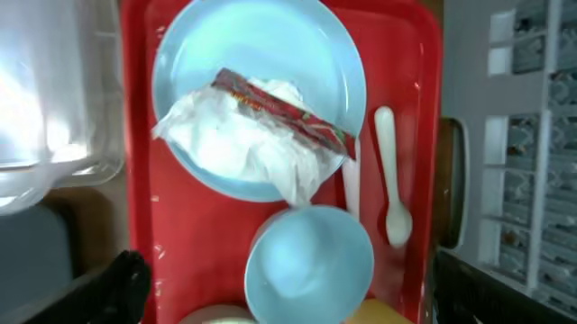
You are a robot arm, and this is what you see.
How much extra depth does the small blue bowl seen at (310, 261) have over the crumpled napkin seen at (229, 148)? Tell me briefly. Roughly 7 cm farther from the camera.
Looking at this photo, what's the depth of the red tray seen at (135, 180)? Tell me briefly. Roughly 24 cm from the viewpoint.
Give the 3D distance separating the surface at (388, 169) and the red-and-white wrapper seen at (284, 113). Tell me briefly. About 14 cm.
